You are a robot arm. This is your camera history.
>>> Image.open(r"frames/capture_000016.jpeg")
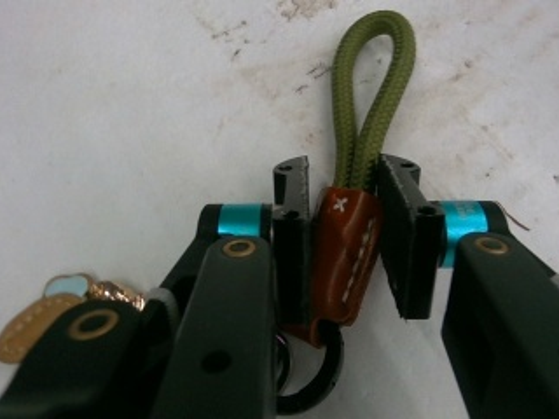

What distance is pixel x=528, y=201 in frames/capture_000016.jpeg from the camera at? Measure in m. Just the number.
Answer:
0.107
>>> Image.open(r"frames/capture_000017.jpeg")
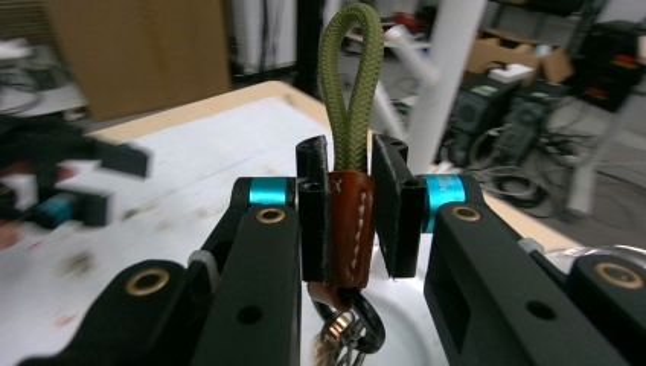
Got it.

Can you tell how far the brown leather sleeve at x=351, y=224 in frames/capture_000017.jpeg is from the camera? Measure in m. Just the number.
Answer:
0.094
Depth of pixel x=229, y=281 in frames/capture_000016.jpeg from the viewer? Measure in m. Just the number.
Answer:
0.064
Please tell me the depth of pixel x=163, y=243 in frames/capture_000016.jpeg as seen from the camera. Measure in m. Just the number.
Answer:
0.113
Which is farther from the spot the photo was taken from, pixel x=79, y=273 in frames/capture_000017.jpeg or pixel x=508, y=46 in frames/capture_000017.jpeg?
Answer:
pixel x=508, y=46 in frames/capture_000017.jpeg
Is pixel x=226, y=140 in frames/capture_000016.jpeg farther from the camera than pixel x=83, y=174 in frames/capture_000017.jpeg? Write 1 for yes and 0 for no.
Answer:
0
